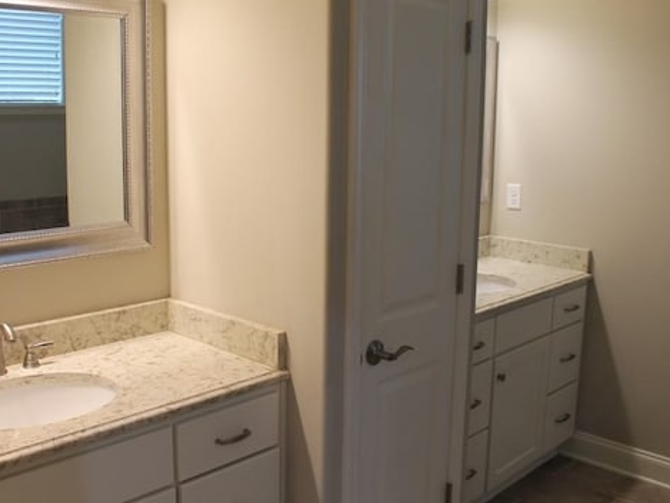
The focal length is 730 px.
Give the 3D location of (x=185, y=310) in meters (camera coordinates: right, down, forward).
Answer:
(-0.48, 0.19, 2.31)

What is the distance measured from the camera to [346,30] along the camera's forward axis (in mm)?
1824

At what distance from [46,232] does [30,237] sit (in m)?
0.05

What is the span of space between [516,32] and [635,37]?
0.55 meters

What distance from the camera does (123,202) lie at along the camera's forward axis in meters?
2.24

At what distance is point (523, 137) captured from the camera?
136 inches

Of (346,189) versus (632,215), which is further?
(632,215)

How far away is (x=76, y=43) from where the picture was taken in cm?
205

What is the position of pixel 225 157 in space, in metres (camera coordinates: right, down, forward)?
(-0.32, -0.27, 2.11)

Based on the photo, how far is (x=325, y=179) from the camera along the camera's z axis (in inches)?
72.6

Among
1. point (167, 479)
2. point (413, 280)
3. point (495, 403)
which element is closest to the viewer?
point (167, 479)

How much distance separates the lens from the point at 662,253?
3090 mm

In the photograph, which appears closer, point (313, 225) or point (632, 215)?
point (313, 225)

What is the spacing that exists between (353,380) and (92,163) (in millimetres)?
995

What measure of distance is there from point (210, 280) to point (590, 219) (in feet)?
6.11

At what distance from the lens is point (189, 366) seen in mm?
2050

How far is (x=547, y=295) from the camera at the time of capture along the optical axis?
120 inches

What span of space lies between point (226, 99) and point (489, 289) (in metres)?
1.60

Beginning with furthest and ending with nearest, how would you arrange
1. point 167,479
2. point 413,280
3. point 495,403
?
point 495,403 → point 413,280 → point 167,479

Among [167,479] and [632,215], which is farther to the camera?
[632,215]

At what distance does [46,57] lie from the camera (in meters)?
1.99

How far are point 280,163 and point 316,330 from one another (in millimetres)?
455

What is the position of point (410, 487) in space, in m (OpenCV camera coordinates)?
(0.24, 0.74, 2.31)
